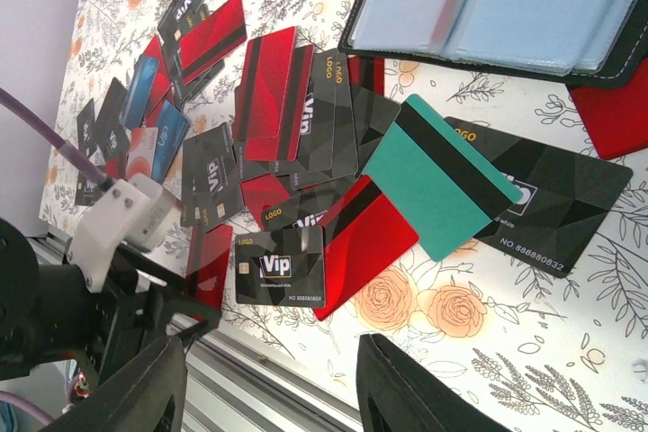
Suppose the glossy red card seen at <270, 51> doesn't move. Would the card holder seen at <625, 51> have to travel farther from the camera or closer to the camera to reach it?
farther
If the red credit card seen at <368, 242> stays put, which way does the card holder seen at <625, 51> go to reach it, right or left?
left
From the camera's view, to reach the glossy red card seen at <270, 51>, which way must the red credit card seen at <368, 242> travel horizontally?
left
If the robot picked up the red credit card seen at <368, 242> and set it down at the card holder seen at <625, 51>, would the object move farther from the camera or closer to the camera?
closer
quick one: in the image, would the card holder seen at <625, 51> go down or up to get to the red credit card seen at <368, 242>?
down
